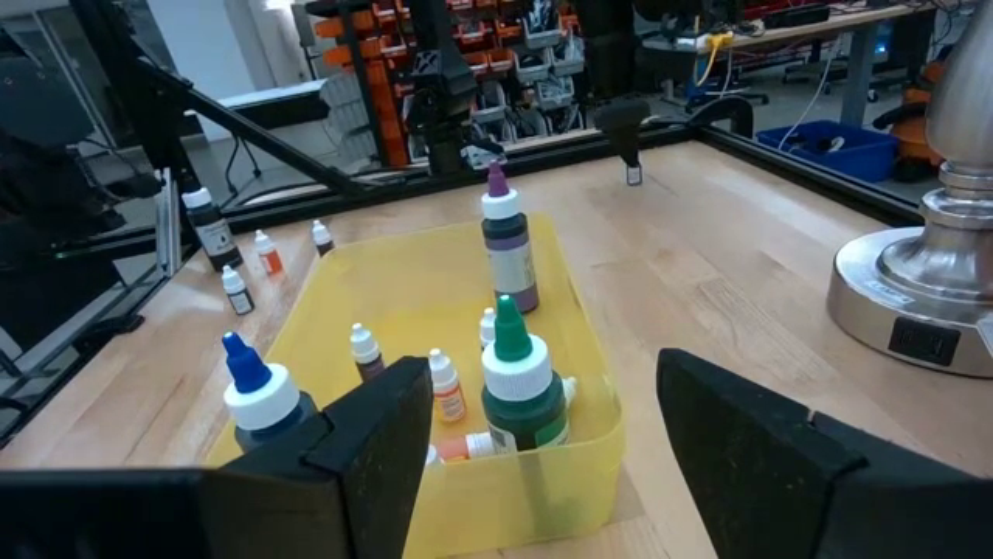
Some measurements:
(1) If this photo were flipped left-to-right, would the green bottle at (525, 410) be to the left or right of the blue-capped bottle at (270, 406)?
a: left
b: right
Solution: a
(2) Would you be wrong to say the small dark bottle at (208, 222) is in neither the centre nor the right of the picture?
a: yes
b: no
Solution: b
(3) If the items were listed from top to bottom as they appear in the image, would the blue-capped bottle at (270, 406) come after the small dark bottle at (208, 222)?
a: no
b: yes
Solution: b
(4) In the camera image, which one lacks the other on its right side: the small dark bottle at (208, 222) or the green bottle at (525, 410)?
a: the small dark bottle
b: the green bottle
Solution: b
